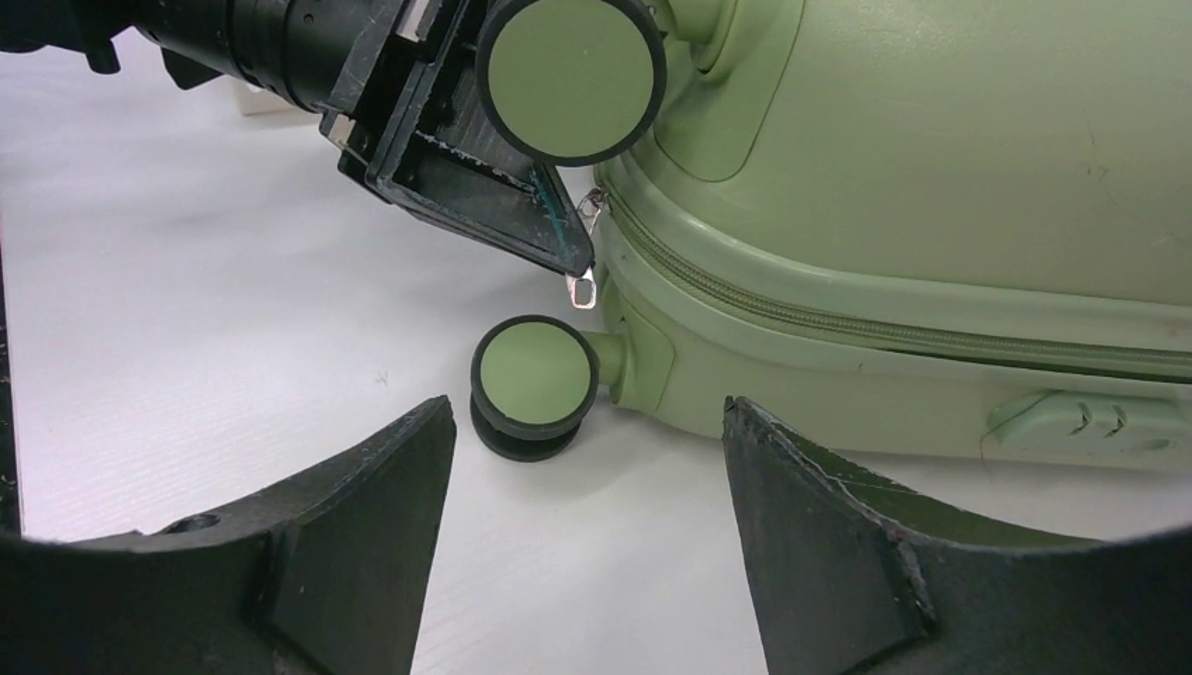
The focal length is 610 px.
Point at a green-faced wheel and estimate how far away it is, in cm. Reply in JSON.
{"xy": [536, 364], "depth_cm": 25.7}
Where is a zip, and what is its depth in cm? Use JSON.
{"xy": [1123, 362], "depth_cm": 22.5}
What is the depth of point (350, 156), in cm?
21.8
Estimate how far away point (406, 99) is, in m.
0.219
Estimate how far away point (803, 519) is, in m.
0.092
